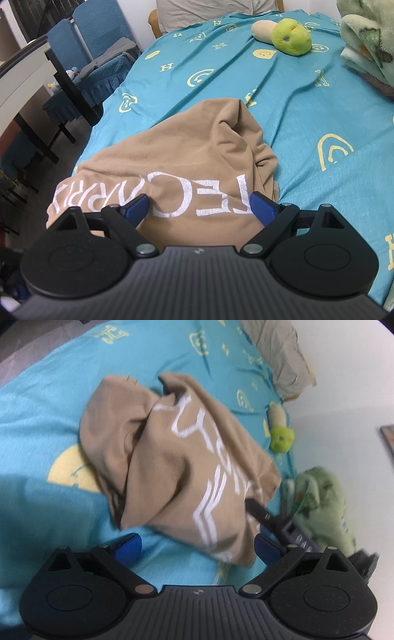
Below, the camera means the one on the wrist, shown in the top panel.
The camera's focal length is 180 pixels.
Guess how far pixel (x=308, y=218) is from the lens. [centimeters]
Depth: 8.1 centimeters.
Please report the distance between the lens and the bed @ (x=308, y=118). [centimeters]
It's roughly 24.3 centimeters from the lens.
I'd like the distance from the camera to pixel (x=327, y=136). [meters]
Pixel (x=327, y=136) sits about 0.211 meters away.
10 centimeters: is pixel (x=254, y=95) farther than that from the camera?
yes
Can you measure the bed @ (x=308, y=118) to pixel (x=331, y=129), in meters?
Just about 0.041 meters.
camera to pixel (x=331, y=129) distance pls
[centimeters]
Roughly 22.0 centimeters.
